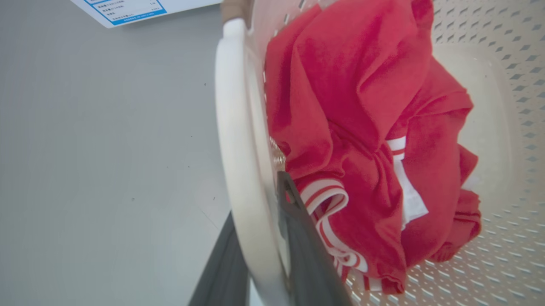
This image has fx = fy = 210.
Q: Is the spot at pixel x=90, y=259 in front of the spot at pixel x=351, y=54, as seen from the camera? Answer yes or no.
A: No
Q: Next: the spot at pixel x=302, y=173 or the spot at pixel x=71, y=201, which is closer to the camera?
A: The spot at pixel x=302, y=173, by the look of it.
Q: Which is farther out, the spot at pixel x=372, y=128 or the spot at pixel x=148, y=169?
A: The more distant is the spot at pixel x=148, y=169.
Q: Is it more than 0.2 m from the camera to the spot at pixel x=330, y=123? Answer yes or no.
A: No
